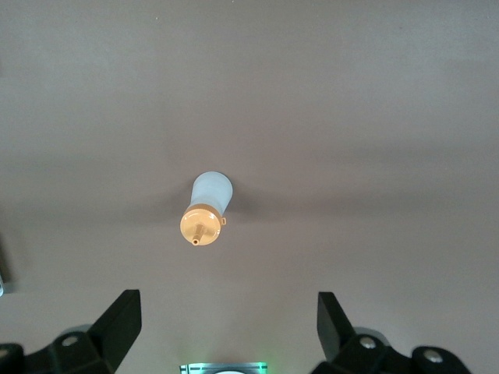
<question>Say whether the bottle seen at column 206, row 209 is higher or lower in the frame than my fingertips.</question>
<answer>Higher.</answer>
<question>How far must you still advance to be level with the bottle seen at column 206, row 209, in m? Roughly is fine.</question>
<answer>0.23 m.</answer>
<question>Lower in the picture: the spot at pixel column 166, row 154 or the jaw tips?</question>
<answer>The jaw tips.</answer>
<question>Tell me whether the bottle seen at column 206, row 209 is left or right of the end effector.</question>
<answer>Left.</answer>
